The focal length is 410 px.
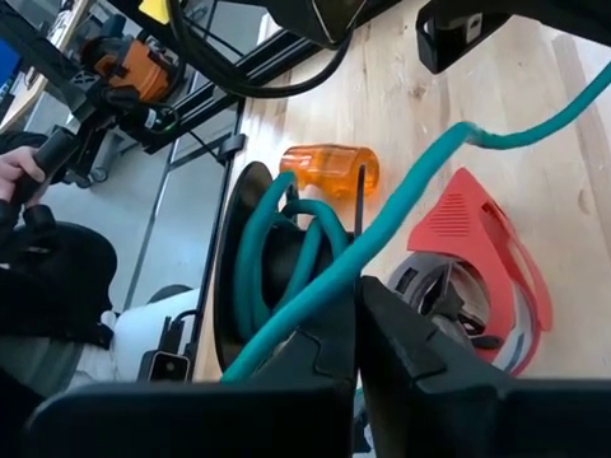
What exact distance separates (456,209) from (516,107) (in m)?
0.134

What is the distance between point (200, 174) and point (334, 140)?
209.3 centimetres

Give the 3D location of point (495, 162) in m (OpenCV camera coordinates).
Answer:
(0.150, -0.053, 0.323)

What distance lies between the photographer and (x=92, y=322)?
0.799m

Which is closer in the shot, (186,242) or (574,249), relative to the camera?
(574,249)

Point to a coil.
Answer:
[281, 255]

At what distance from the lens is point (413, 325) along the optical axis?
75mm

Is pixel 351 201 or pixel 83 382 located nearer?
pixel 351 201

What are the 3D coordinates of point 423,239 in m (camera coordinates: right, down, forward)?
(0.077, 0.007, 0.270)

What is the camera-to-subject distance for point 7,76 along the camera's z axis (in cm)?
266.2

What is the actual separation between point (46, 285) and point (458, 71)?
0.781 meters

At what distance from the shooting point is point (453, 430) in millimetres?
49

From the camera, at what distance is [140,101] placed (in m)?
0.756

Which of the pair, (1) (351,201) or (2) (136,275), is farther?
(2) (136,275)

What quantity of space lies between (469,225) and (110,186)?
11.794ft

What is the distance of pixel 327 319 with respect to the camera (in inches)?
3.04

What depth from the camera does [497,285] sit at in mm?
226

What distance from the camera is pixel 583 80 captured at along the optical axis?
301mm
